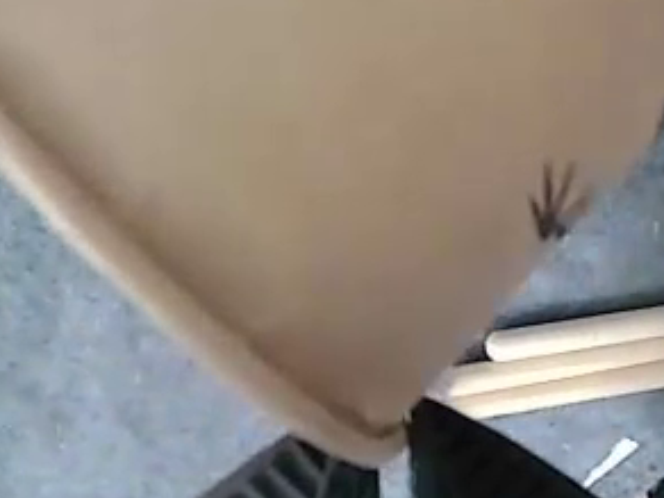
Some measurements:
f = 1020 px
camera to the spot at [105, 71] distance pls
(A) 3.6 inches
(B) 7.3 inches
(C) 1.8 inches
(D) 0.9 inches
A
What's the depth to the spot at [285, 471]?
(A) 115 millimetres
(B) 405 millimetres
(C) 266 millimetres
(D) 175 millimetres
A
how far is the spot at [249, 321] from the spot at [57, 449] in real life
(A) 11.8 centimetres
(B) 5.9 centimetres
A
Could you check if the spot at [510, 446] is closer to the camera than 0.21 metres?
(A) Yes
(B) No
A
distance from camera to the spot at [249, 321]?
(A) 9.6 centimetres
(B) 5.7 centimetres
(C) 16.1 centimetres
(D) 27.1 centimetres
A
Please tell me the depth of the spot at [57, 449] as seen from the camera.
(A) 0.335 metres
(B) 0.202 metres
B
